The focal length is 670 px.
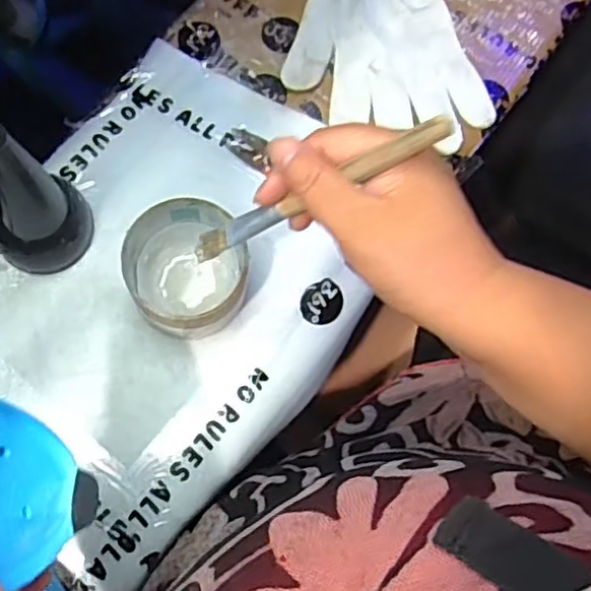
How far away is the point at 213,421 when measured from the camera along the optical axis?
17.85 inches

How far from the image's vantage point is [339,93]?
53.1 cm

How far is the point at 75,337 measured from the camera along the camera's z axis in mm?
460

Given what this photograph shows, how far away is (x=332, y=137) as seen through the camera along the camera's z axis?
0.327 m

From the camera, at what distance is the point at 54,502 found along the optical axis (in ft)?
0.944

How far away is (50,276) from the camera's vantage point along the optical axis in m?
0.467

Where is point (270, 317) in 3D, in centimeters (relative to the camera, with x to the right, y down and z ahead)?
(-1.9, 1.5, 47.7)

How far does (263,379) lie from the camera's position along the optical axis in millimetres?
463

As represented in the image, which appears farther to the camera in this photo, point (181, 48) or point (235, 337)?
point (181, 48)

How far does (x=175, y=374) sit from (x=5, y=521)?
7.87 inches

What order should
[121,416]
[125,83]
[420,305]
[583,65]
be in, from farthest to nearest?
[583,65] → [125,83] → [121,416] → [420,305]

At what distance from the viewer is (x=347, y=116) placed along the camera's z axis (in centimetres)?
52.4

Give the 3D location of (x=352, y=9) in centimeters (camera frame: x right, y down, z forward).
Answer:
(4.5, -22.9, 54.7)

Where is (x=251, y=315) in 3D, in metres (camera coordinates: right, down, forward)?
(-0.032, 0.014, 0.477)

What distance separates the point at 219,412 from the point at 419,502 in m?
0.181

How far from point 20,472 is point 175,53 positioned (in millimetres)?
363

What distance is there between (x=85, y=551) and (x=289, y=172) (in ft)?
0.919

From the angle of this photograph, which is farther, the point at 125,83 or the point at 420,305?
the point at 125,83

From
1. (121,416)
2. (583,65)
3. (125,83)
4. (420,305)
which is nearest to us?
(420,305)

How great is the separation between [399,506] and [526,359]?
3.38 inches

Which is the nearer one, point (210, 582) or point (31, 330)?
point (210, 582)

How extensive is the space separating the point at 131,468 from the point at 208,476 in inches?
2.03

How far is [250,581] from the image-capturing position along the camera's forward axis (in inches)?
11.93
